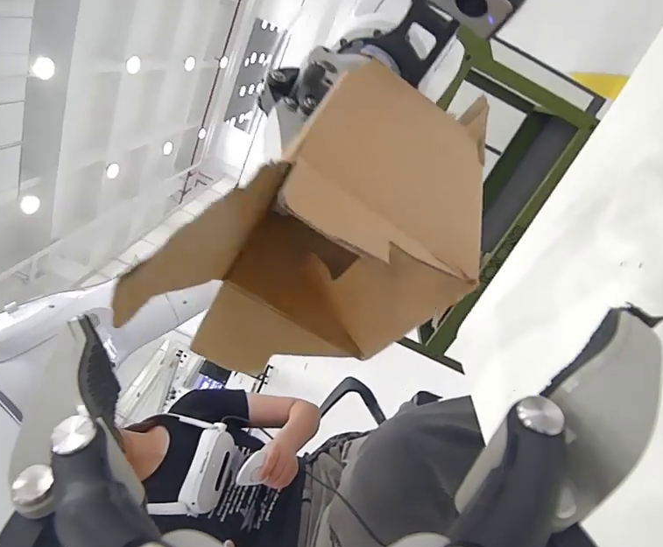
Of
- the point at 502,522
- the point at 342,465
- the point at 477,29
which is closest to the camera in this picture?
the point at 502,522

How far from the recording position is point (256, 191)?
145 mm

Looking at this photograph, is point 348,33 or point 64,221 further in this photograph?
point 64,221

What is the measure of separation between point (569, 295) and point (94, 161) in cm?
583.2

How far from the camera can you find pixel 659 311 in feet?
1.08

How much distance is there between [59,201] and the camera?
489.1 centimetres

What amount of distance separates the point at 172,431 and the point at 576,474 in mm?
896

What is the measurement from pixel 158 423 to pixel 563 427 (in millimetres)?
923

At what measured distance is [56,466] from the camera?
0.07 metres

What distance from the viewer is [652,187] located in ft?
1.28

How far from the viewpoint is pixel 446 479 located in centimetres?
63.0

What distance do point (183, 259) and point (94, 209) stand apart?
6.31 m

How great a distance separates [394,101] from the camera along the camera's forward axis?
0.632 feet

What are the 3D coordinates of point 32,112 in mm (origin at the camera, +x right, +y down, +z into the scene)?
(-3162, -1709, 4277)

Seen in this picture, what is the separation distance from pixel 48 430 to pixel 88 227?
20.571 feet

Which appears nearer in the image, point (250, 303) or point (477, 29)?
point (250, 303)

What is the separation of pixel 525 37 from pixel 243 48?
198.75 inches

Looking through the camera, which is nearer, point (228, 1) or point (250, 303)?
point (250, 303)

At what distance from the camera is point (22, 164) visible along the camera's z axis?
442.1 cm

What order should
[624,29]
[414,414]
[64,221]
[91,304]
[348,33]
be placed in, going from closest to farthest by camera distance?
[348,33], [91,304], [414,414], [624,29], [64,221]

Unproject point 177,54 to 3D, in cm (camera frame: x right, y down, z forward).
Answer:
(-213.3, -301.3, 569.6)

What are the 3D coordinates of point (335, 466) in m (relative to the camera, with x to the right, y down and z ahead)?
(0.004, 0.379, 0.809)

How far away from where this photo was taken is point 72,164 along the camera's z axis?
4841 millimetres
